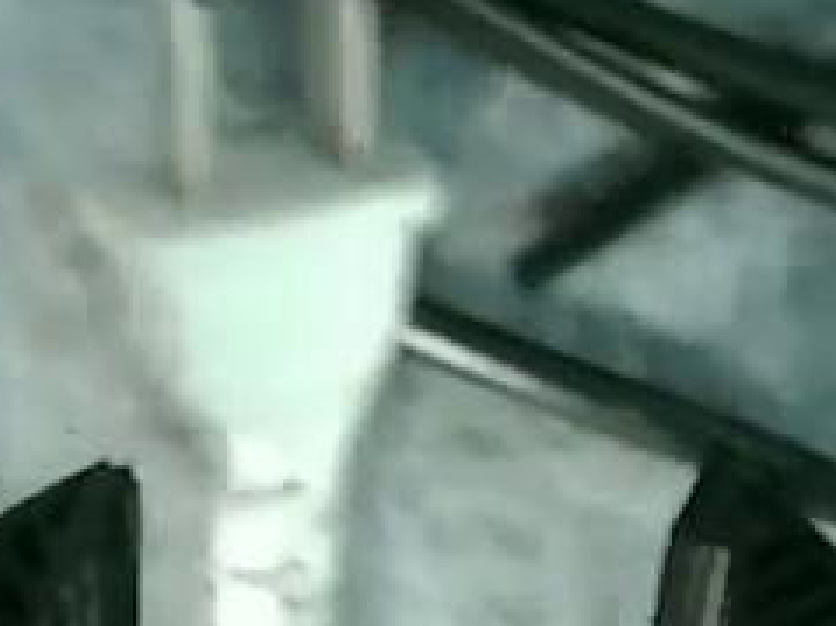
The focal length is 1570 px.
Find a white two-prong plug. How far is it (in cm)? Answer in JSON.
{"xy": [271, 253], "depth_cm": 12.7}
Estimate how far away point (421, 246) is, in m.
0.13
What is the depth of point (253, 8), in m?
0.12
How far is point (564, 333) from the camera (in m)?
0.13
